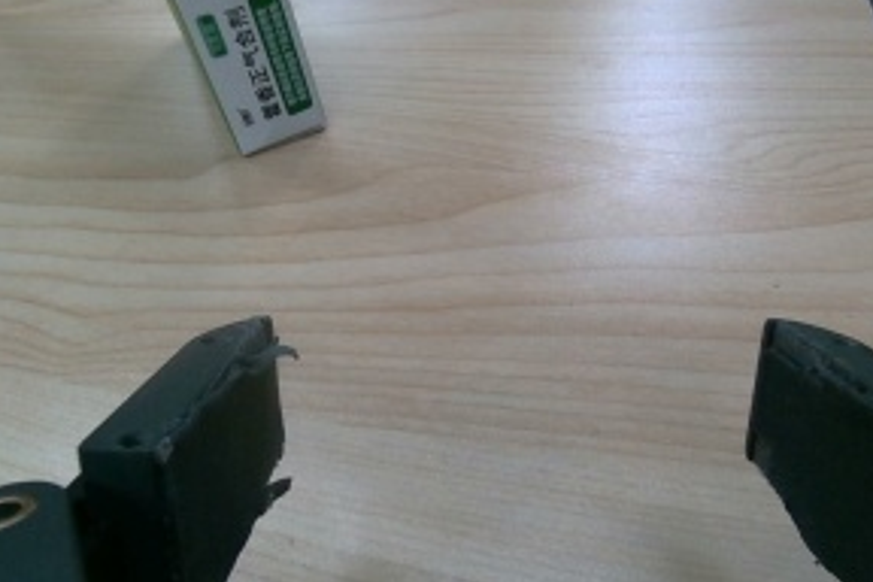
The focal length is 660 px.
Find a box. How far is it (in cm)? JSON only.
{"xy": [237, 50], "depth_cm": 18.1}
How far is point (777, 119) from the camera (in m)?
0.19
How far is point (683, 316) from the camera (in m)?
0.15
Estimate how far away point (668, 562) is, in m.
0.11
